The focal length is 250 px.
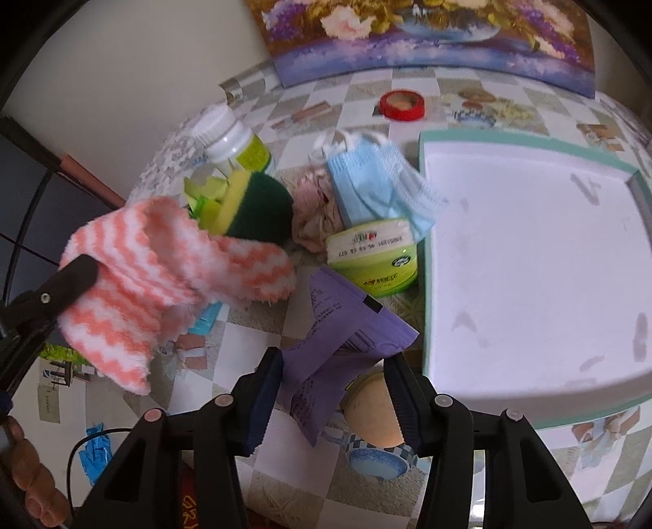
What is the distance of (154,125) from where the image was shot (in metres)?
0.561

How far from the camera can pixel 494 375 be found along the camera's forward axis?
13.3 cm

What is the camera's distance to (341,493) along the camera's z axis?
0.140 meters

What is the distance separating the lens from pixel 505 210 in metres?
0.161

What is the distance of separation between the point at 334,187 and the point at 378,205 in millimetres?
35

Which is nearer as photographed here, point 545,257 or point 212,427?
point 212,427

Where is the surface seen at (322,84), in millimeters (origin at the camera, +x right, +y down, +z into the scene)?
(-12, -340, 319)

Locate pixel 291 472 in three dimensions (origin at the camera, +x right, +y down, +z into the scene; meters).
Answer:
(-0.030, 0.148, 0.157)

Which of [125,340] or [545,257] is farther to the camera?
[545,257]

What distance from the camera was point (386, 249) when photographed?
0.124 meters

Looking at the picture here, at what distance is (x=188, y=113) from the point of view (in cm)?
52.2

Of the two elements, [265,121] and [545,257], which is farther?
[265,121]

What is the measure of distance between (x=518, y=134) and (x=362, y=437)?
11.10 inches

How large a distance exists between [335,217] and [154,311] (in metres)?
0.138

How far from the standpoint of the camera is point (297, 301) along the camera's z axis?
0.673 ft

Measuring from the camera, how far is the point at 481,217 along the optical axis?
0.167m

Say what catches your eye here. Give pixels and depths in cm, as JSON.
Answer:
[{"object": "white tray", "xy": [530, 252], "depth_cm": 14.5}, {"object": "sponge", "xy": [253, 207], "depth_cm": 17.5}, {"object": "pink crumpled cloth", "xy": [316, 211], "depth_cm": 19.5}, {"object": "green tissue pack", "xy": [375, 260], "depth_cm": 12.6}, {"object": "blue face mask", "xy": [379, 178], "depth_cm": 15.0}, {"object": "fuzzy sock", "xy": [163, 280], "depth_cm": 11.3}]

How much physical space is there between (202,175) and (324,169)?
275mm
